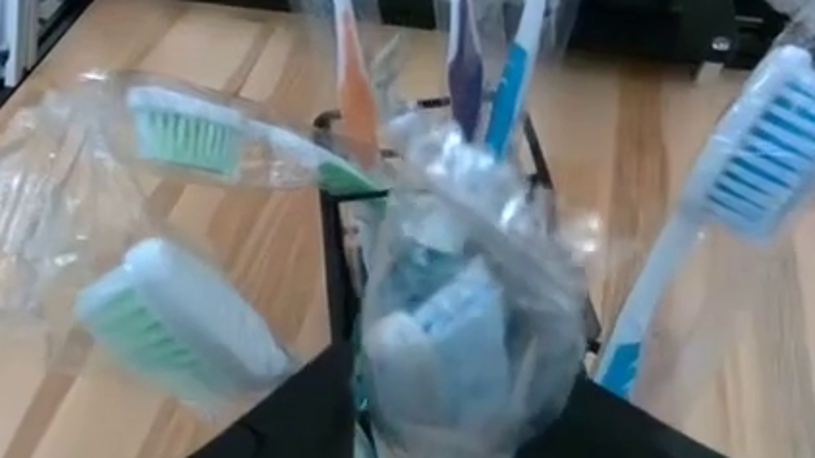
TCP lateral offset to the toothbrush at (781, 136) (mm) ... 53 right
